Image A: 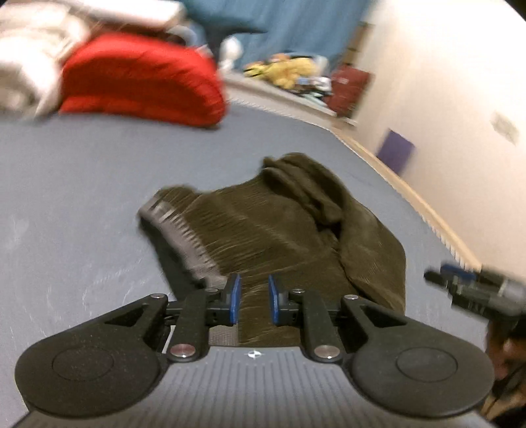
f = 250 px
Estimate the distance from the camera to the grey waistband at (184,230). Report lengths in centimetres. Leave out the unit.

37.2

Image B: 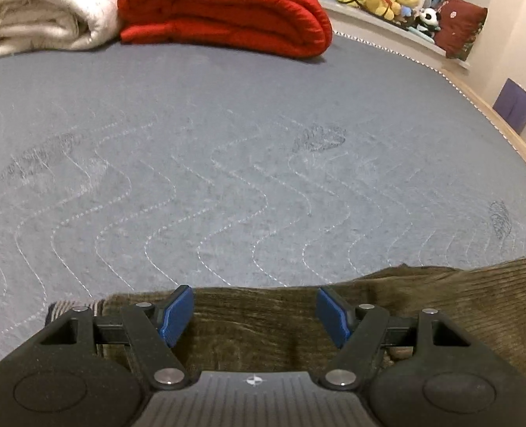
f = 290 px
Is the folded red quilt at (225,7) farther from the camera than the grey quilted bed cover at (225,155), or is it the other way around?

folded red quilt

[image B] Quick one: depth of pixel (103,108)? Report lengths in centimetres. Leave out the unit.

42.7

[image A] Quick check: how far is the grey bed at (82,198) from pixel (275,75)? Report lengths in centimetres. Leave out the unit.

144.8

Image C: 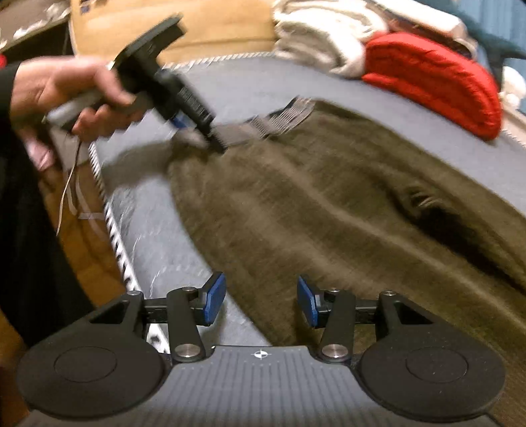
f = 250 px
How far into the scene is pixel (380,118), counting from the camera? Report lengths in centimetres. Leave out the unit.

59.6

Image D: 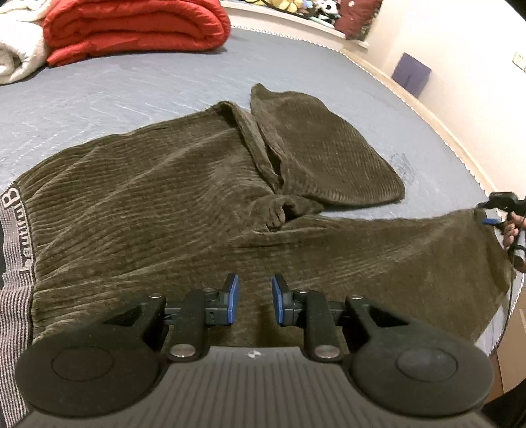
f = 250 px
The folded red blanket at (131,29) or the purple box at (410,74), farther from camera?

purple box

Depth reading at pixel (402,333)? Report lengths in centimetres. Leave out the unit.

6.3

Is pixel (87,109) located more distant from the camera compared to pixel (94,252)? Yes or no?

yes

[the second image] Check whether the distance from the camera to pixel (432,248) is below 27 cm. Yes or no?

no

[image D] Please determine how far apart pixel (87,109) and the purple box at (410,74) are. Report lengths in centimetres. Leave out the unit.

149.4

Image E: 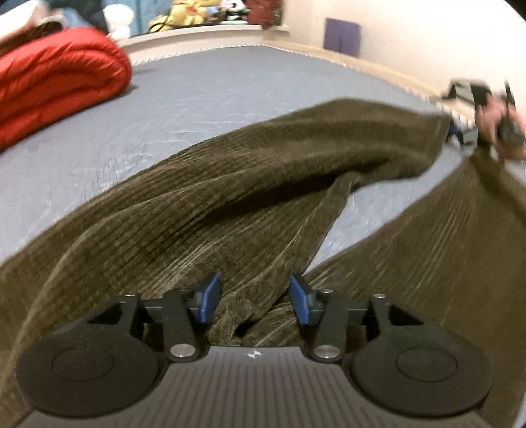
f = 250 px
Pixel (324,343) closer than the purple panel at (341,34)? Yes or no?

yes

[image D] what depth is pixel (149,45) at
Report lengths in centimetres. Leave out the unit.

54.5

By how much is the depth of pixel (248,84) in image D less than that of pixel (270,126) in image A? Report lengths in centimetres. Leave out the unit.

64.5

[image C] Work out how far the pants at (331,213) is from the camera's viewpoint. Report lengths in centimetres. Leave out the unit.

24.1

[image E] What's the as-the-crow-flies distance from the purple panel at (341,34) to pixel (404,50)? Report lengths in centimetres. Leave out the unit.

34.7

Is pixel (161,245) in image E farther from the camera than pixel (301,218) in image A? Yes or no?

no

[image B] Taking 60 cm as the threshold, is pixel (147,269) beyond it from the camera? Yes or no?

no

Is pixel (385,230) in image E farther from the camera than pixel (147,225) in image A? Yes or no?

no

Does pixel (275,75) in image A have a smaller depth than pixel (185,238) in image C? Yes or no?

no

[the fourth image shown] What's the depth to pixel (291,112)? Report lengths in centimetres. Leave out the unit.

41.6

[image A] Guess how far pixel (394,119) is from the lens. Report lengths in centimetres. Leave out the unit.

147.0

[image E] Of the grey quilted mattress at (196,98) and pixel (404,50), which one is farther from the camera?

pixel (404,50)

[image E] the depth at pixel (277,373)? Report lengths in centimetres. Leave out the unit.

5.5

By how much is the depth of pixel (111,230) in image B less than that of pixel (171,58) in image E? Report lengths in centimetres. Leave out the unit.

64.4

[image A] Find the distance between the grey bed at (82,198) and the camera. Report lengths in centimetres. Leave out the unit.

38.6

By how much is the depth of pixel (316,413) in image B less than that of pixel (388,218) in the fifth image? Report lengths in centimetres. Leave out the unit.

18.4

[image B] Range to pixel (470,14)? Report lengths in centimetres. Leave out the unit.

95.5

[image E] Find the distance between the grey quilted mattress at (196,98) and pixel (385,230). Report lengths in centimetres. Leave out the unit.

45.8

